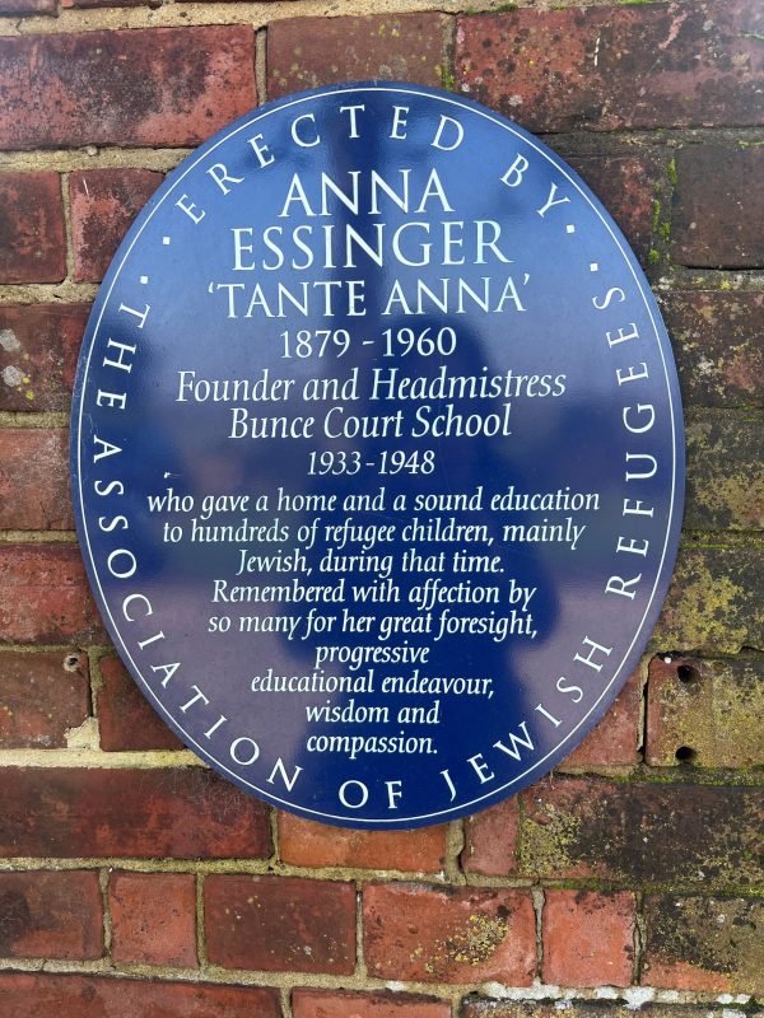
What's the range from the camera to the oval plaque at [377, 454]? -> 714 millimeters
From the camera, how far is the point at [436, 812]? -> 727 millimeters
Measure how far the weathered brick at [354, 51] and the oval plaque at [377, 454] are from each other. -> 255 millimeters
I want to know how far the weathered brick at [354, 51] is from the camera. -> 713 millimeters
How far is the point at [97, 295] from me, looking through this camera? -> 725 millimeters
